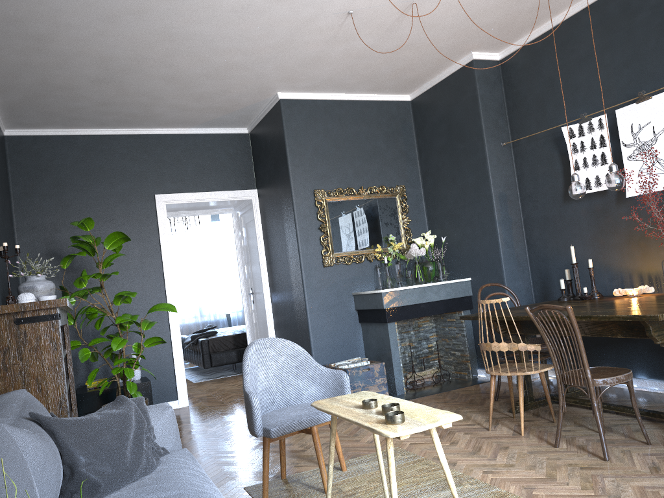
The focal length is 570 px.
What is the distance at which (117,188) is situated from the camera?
6.04 m

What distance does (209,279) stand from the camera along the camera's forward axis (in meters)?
10.8

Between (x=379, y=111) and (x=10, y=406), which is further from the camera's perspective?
(x=379, y=111)

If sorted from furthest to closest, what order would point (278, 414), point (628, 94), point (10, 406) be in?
point (628, 94) → point (278, 414) → point (10, 406)

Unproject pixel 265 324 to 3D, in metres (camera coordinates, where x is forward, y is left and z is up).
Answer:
(6.94, 0.80, -0.80)

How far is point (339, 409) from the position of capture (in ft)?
7.89

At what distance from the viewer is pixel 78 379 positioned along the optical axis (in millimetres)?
5722

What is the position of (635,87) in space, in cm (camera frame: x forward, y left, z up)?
(412, -218, 122)

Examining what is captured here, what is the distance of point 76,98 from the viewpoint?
509 cm

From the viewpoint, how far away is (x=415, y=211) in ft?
20.1

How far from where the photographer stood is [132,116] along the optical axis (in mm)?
5747

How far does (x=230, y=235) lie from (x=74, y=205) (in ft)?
17.4

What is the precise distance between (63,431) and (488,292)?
163 inches

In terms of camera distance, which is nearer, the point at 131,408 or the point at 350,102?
the point at 131,408

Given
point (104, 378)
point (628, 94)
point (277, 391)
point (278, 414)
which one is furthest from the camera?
point (104, 378)

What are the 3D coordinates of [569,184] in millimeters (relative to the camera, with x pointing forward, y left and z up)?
(4754, -1965, 609)

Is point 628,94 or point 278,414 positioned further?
point 628,94

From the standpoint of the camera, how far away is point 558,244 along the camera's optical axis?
4.93 meters

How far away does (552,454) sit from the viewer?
312cm

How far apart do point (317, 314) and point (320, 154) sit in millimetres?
1589

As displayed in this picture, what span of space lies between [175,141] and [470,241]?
335 centimetres

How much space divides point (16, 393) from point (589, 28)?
4522 millimetres

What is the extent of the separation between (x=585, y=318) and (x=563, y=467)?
804 millimetres
